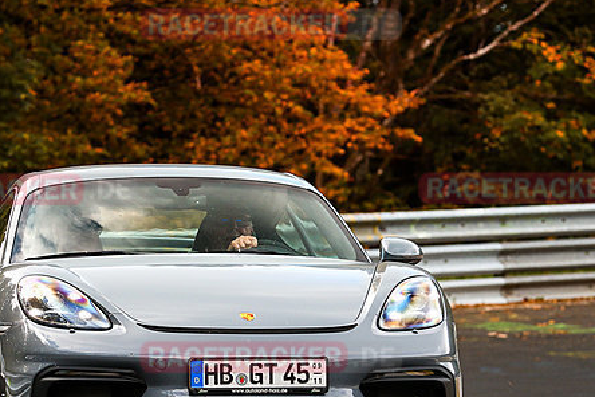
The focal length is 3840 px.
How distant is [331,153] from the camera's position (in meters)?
57.9

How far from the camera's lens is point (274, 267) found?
16608 millimetres

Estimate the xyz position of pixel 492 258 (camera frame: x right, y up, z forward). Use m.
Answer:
(2.19, -0.67, 43.11)

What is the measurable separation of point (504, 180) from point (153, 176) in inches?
1879

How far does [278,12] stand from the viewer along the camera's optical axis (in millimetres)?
57923

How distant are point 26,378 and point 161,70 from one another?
4650 centimetres

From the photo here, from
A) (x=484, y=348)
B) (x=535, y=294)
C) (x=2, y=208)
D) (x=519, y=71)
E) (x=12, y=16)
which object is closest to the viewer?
(x=2, y=208)

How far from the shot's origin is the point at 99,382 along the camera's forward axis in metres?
15.5

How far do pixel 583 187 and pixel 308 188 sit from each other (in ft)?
148

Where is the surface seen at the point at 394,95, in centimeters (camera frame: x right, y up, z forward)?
(167, 176, 6584)

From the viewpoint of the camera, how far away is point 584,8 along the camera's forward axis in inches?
2677

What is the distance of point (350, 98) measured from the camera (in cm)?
5823

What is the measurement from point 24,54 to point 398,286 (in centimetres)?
3850

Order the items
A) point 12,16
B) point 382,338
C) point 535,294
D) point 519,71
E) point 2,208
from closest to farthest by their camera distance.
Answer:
point 382,338 < point 2,208 < point 535,294 < point 12,16 < point 519,71

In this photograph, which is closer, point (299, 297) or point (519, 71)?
point (299, 297)

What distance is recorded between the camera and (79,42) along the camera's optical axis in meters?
55.7

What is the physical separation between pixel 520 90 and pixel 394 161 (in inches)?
396

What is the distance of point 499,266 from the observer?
4304 centimetres

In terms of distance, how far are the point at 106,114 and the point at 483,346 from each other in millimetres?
21506

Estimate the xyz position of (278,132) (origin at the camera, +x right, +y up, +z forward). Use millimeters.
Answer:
(-298, 1017, 58819)

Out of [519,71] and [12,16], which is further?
[519,71]

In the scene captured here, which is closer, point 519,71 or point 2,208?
point 2,208

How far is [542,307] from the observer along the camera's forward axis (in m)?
42.8
